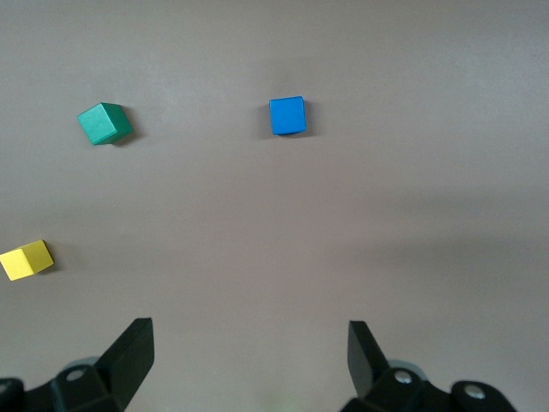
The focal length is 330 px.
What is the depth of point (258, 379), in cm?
64.1
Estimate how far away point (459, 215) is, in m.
0.540
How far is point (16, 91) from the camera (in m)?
0.552
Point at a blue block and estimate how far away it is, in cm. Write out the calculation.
Location: (288, 109)
Edges: (286, 98), (289, 133)
Apparent size = √((289 − 286)² + (133 − 98)²) = 35 px
Real size ≈ 5.0 cm
Distance = focal length × real size / apparent size = 330 × 5.0 / 35 = 47.1 cm
